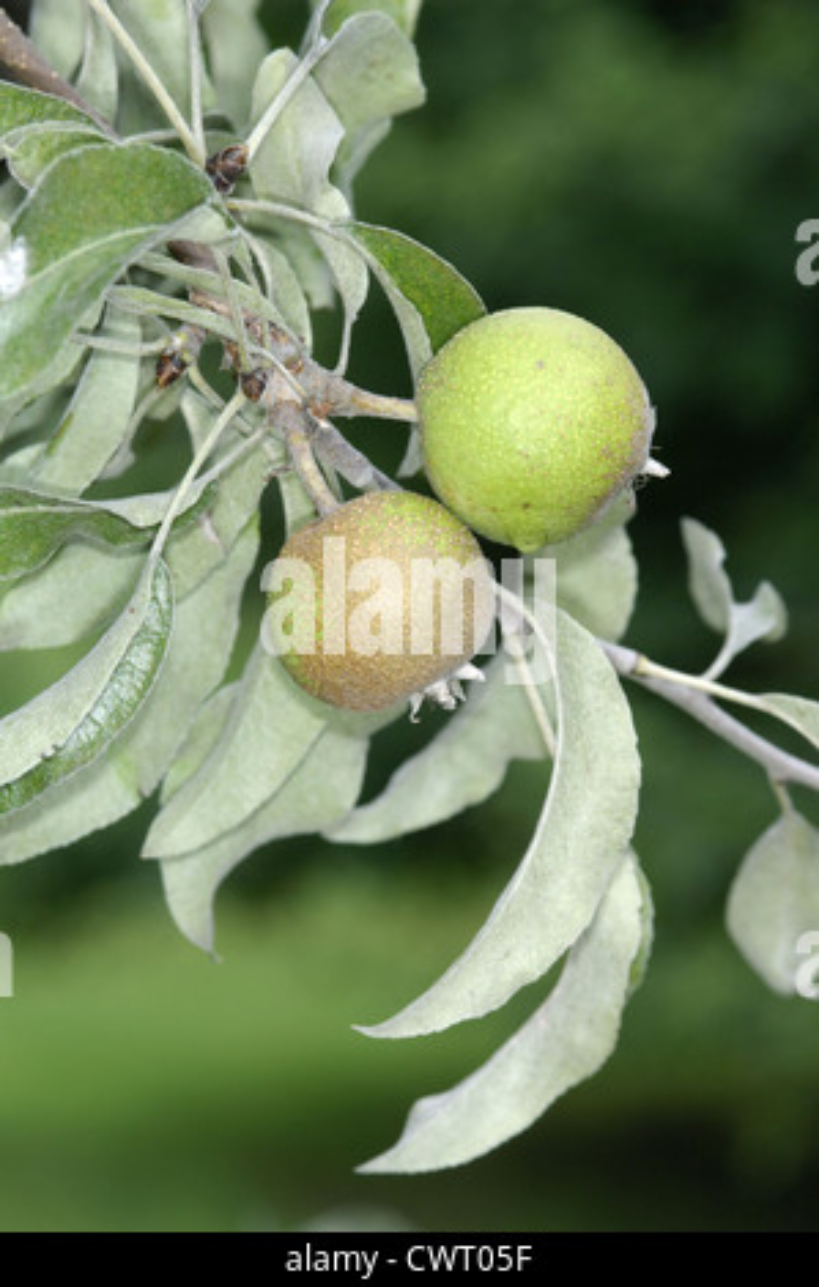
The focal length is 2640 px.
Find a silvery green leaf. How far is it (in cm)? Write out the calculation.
Position in the image: (554, 847)
Opposite edges: (472, 1017), (614, 677)
Span in pixels = √((614 − 472)² + (1017 − 677)²) = 368 px
Physical span ≈ 4.8 cm
Depth = focal length × physical span ÷ span in pixels = 2640 × 4.8 ÷ 368 = 34.4 cm
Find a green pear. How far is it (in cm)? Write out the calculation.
Position in the image: (532, 425)
Opposite edges: (513, 310), (551, 543)
Span in pixels = √((551 − 513)² + (543 − 310)²) = 236 px
Physical span ≈ 3.0 cm
Depth = focal length × physical span ÷ span in pixels = 2640 × 3.0 ÷ 236 = 33.6 cm
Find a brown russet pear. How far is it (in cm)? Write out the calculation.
Position in the image: (379, 601)
Opposite edges: (280, 658), (477, 546)
Span in pixels = √((477 − 280)² + (658 − 546)²) = 227 px
Physical span ≈ 2.9 cm
Depth = focal length × physical span ÷ span in pixels = 2640 × 2.9 ÷ 227 = 33.7 cm
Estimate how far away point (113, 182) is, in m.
0.300
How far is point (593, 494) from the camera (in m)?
0.340
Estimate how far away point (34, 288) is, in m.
0.293
